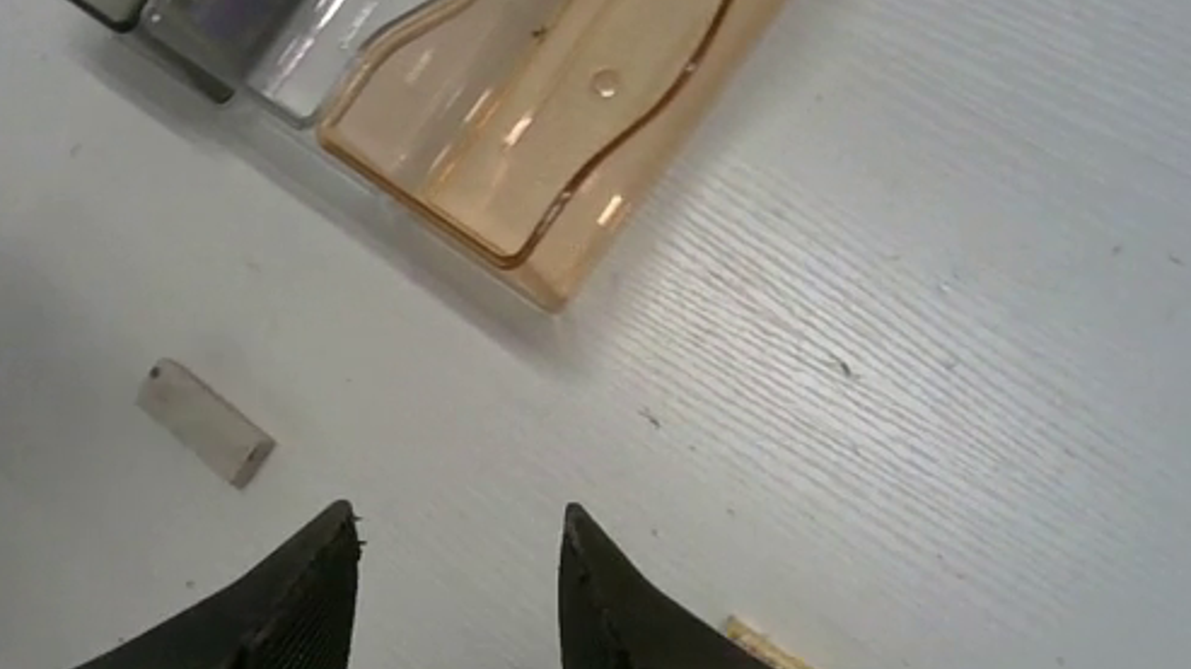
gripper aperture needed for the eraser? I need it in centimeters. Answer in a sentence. The width of the eraser is 2.2 cm.
